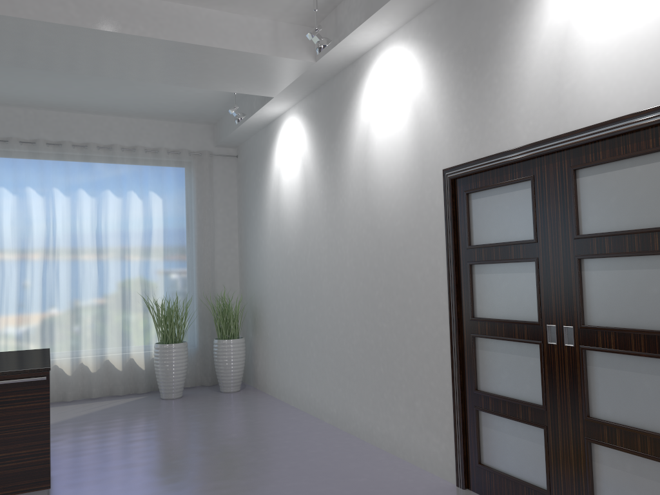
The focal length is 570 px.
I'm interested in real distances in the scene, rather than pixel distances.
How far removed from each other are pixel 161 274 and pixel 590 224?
5683 millimetres

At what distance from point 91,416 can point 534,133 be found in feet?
17.0

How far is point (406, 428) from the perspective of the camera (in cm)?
421

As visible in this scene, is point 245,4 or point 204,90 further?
point 204,90

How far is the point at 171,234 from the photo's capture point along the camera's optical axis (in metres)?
7.43

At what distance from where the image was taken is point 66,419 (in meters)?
5.89

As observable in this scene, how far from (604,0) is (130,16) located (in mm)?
3197

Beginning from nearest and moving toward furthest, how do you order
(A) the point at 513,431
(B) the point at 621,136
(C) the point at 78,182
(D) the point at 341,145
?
(B) the point at 621,136 < (A) the point at 513,431 < (D) the point at 341,145 < (C) the point at 78,182

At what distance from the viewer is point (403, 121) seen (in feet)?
13.8

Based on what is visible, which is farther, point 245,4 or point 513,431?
point 245,4

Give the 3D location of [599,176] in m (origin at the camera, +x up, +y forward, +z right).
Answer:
(0.34, 2.77, 1.31)

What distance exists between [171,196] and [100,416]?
9.45 ft

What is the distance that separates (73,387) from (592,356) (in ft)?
19.6

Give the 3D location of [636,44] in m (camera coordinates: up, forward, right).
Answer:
(0.91, 2.55, 1.37)

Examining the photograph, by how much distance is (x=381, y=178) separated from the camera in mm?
4500

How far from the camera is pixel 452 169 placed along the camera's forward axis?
3697mm

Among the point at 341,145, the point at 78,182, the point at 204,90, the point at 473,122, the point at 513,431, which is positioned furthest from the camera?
the point at 78,182

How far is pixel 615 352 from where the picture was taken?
2668 millimetres

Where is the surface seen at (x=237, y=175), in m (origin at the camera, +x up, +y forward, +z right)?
(0.99, 7.89, -1.28)

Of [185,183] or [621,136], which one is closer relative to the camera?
[621,136]

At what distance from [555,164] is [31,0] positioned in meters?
3.59

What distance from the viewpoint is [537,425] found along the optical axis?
10.2 feet

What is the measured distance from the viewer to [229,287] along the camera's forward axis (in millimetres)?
7787
